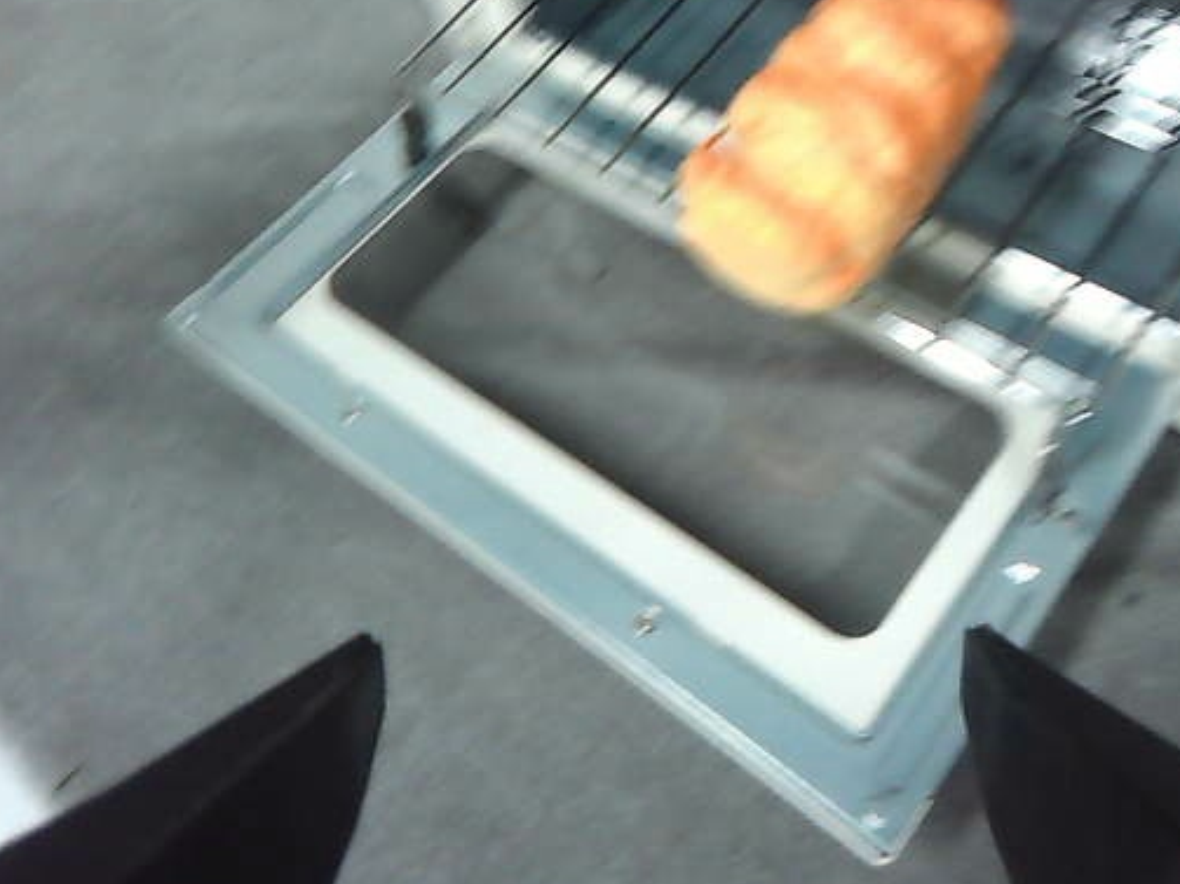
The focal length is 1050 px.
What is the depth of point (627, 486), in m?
0.355
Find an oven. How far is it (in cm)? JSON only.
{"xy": [770, 510], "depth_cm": 34.5}
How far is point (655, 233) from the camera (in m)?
0.404
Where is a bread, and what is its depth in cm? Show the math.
Position in the image: (836, 146)
Edges: (768, 65), (935, 194)
Size in pixels = √((935 − 768)² + (194 − 65)²) = 211 px
Real size ≈ 5.6 cm
Depth = focal length × real size / size in pixels = 1050 × 5.6 / 211 = 27.9 cm
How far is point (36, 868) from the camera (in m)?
0.075
